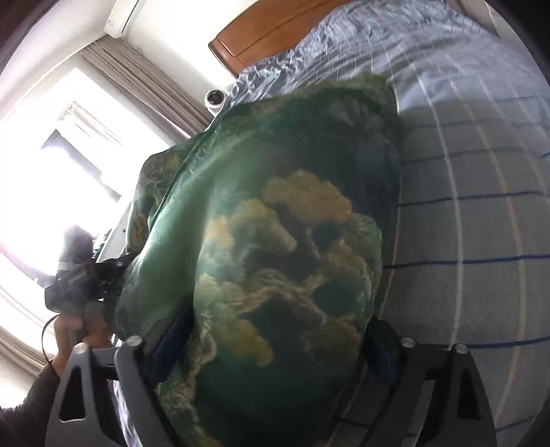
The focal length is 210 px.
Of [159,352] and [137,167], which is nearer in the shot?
[159,352]

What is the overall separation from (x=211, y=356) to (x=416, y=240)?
4.73 inches

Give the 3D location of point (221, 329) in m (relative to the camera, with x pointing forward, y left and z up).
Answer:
(0.075, 0.019, -0.036)

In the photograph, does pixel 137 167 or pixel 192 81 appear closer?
pixel 192 81

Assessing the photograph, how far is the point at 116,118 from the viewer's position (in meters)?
1.587

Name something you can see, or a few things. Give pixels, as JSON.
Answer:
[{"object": "wooden headboard", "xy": [275, 27]}]

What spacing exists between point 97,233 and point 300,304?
9.575 ft

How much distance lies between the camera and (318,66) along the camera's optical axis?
566 mm

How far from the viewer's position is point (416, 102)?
17.5 cm

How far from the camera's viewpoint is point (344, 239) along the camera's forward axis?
82 mm

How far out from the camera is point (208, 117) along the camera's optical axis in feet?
6.519

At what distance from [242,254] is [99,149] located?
291.0 centimetres

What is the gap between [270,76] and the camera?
90.5 centimetres

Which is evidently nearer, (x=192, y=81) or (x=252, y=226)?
(x=252, y=226)

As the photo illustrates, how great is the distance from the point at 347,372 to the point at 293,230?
66 mm

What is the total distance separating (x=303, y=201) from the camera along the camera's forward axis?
3.41 inches

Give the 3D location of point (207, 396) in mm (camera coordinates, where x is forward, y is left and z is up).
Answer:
(68, 27, -67)

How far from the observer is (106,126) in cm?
166.3
